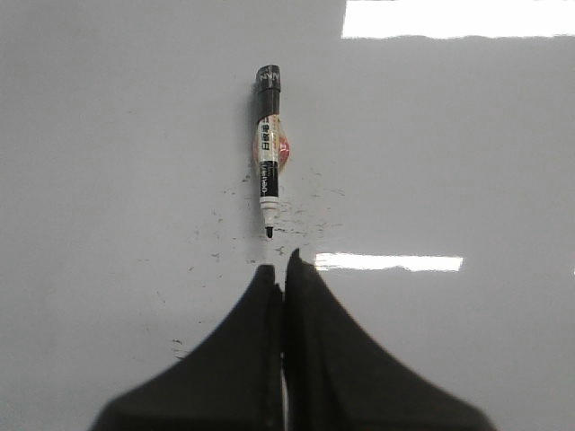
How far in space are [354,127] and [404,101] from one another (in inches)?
1.86

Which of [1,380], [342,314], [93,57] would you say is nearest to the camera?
[342,314]

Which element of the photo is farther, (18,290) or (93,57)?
(93,57)

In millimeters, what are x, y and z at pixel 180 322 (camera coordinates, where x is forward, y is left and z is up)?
(339, 82, -95)

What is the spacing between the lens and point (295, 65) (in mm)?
378

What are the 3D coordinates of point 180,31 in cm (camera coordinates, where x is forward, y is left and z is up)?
(38.5, 9.3, 14.3)

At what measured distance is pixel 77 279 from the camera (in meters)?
0.35

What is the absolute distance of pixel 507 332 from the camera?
0.34m

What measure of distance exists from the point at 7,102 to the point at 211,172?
18.3cm

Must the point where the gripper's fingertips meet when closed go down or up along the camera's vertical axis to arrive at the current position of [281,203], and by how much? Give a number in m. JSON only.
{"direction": "up", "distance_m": 0.028}

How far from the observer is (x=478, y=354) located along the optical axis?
0.33m

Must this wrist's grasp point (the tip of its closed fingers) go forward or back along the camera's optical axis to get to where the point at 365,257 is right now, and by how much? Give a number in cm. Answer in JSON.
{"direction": "forward", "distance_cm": 23.4}

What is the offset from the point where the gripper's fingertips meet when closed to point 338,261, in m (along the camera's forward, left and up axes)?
(0.233, -0.040, -0.018)

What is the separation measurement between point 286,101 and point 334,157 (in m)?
0.06

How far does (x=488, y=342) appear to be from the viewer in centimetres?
33.6

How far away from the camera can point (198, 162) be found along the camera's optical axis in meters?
0.36

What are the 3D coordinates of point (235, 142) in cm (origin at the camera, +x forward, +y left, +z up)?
(36.8, 4.3, 4.6)

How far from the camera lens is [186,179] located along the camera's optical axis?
1.187ft

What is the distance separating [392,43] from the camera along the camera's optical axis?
380 millimetres

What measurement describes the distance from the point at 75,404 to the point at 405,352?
0.24 metres

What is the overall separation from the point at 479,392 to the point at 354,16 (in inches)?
12.43

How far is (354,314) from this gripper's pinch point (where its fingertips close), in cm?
23.5

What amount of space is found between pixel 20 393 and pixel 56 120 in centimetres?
21.2

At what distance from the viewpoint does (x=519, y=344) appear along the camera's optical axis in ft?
1.10

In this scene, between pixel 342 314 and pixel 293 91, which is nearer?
pixel 342 314

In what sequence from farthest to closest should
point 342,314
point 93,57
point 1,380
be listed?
point 93,57, point 1,380, point 342,314
